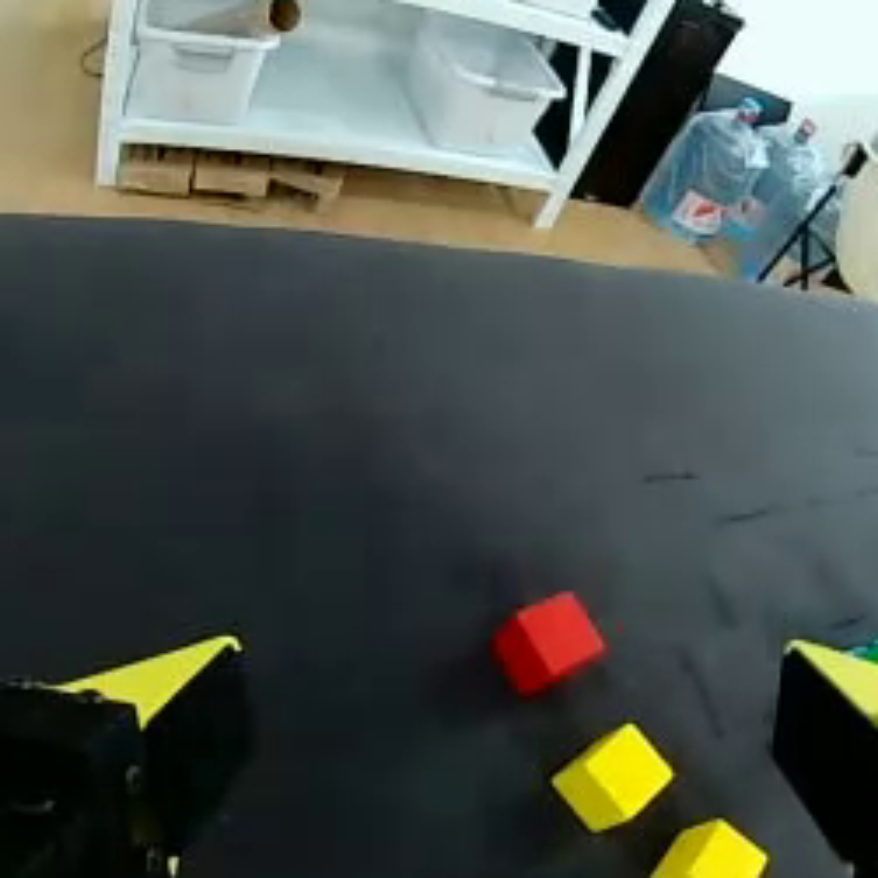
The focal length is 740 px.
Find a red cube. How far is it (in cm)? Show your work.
Pixel: (550, 638)
Edge pixels: (504, 666), (588, 616)
Size in the image = sqrt((588 - 504)^2 + (666 - 616)^2) = 98 px
True size: about 4.0 cm
Depth = focal length * true size / size in the image = 740 * 4.0 / 98 = 30.2 cm
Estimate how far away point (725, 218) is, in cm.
211.9
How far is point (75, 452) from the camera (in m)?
0.27
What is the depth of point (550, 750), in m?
0.28
